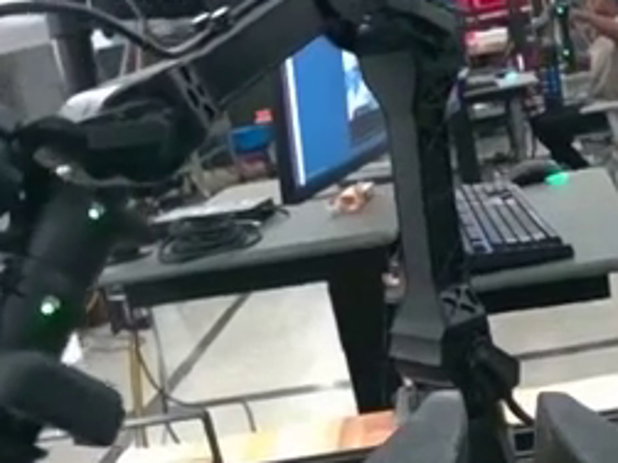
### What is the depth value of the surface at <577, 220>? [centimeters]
approximately 117.0 centimeters

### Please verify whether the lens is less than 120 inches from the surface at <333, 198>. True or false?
true

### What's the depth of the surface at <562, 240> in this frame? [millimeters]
approximately 1043 millimeters

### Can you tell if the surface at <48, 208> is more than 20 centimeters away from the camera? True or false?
true

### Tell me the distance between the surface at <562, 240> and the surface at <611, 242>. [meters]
approximately 0.071 meters

